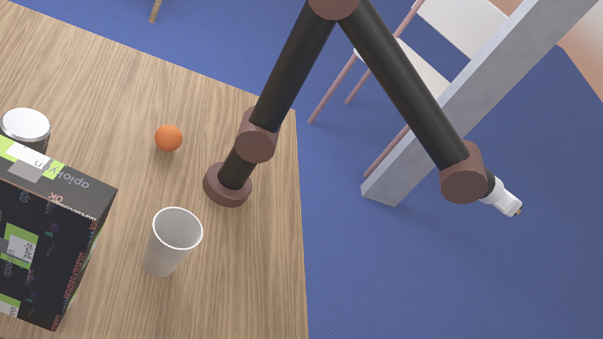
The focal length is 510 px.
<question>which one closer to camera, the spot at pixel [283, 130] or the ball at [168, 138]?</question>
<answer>the ball at [168, 138]</answer>
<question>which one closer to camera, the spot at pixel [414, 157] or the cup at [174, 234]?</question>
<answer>the cup at [174, 234]</answer>
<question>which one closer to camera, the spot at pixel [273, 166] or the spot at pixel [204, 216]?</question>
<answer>the spot at pixel [204, 216]</answer>
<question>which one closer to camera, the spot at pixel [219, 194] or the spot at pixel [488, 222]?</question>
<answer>the spot at pixel [219, 194]</answer>
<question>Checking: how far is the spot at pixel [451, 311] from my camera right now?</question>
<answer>2.11 metres</answer>
